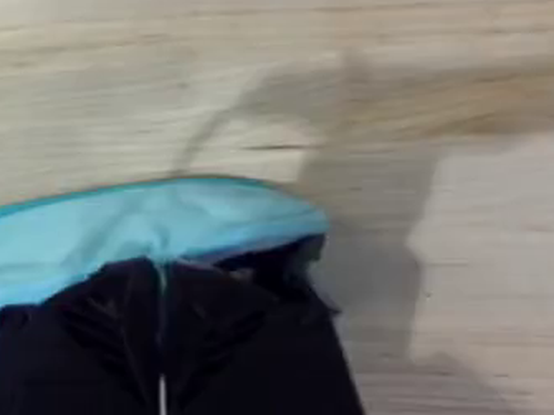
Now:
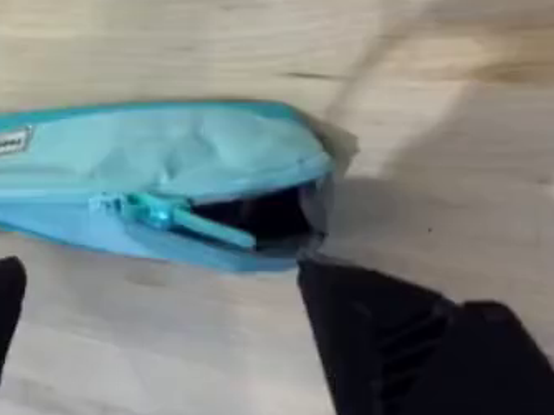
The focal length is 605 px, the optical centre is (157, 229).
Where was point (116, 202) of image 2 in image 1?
moved
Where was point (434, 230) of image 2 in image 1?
[434, 294]
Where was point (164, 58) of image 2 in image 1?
[116, 144]
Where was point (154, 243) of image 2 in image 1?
moved
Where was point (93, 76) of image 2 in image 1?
[35, 171]
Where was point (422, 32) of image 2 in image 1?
[390, 92]
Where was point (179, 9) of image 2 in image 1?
[128, 91]
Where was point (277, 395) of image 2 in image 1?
out of view
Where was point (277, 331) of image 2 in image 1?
out of view
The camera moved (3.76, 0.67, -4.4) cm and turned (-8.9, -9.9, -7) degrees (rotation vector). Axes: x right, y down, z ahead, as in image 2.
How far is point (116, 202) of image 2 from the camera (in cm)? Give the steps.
In image 1: it moved, so can't triangulate
Depth by eye ≈ 27.4 cm
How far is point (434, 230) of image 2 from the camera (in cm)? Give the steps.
In image 1: (434, 294)
Lens distortion: small
Without the rotation = (434, 294) rotated by (8.9, 9.9, 7) degrees = (564, 245)
Disparity in x = 564 − 434 = 130 px
Pixels from centre = 564 − 157 = 407 px
Depth = (focal length × move right − pixels from centre × move ahead) ÷ disparity = (605 × 3.76 − 407 × (-4.4)) ÷ 130 = (2274.8 − (-1790.8)) ÷ 130 = 4065.6 ÷ 130 = 31.3 cm
